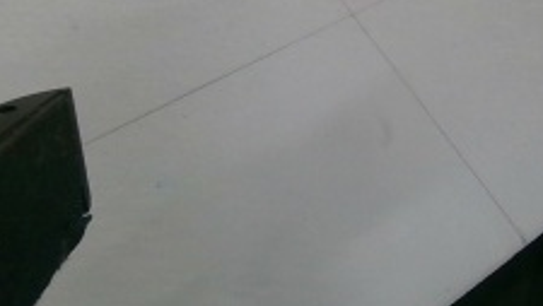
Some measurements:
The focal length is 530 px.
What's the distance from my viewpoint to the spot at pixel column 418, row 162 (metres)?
It's roughly 0.183m from the lens.
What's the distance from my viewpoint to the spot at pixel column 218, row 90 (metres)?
Its depth is about 0.186m.
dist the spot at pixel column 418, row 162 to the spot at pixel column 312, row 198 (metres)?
About 0.041m apart.
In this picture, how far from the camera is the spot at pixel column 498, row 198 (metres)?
0.182m, roughly.
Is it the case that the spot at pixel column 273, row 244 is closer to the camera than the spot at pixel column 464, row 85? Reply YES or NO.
YES.
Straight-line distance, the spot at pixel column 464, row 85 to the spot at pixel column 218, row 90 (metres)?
Approximately 0.094m.
